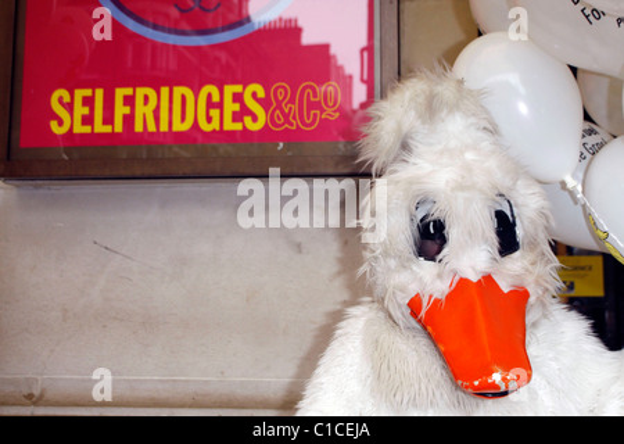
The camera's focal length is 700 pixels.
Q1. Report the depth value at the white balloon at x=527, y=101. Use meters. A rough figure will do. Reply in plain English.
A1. The distance from the camera to the white balloon at x=527, y=101 is 1.3 meters.

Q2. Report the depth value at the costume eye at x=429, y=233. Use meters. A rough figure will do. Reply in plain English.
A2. The distance from the camera to the costume eye at x=429, y=233 is 1.2 meters.

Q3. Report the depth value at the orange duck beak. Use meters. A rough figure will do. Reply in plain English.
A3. The distance from the camera to the orange duck beak is 1.1 meters.

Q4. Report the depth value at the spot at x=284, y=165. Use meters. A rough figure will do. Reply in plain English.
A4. The distance from the camera to the spot at x=284, y=165 is 1.7 meters.

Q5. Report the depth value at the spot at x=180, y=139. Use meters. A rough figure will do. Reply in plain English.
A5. The distance from the camera to the spot at x=180, y=139 is 1.7 meters.

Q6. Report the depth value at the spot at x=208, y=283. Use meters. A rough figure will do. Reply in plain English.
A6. The distance from the camera to the spot at x=208, y=283 is 1.8 meters.

